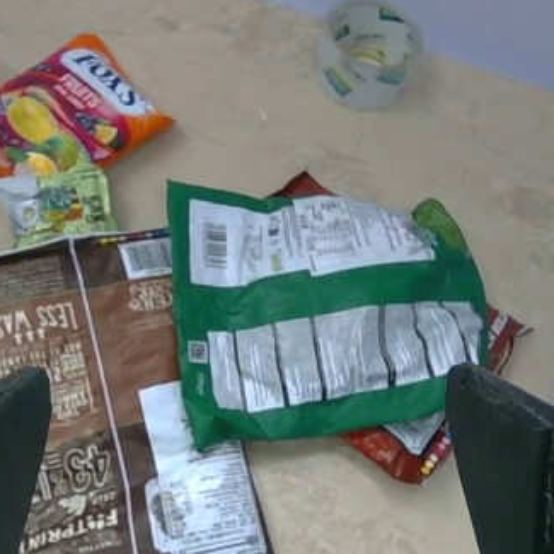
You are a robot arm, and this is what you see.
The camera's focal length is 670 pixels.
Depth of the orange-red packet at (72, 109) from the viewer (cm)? 52.6 centimetres
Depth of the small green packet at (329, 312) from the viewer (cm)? 47.0 centimetres
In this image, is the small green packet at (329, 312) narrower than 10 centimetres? nope
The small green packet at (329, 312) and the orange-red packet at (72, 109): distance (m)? 0.259 metres
